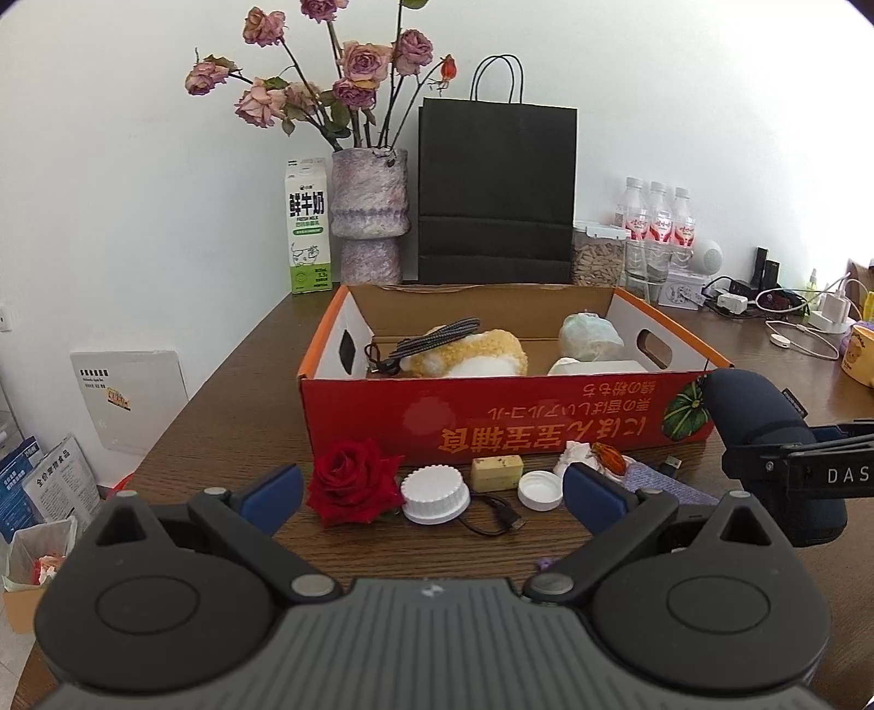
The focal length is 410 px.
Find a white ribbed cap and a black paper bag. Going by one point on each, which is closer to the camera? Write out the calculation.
White ribbed cap: pixel (435, 494), depth: about 22.3 cm
Black paper bag: pixel (496, 166), depth: about 58.5 cm
Depths: 22.3 < 58.5
Closer to the camera: white ribbed cap
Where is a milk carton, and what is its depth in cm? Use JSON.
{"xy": [305, 176], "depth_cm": 59.5}
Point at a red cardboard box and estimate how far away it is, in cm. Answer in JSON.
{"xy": [426, 420], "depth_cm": 25.4}
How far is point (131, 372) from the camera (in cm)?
83.7
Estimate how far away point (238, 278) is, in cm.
75.6
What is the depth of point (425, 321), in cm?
46.5
